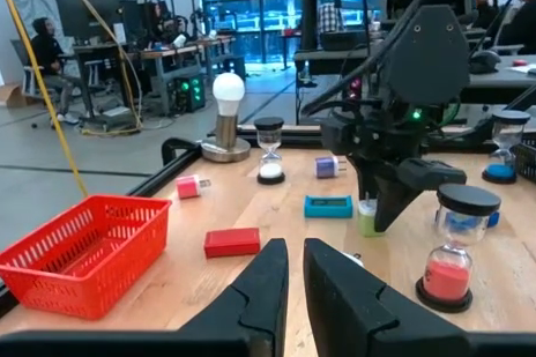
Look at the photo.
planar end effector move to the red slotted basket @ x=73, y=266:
Left: 8.3 in, down: 6.5 in.
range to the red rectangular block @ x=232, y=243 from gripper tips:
11.9 in.
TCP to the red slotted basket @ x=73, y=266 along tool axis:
10.0 in.
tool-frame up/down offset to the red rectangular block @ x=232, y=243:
Down: 5.6 in.
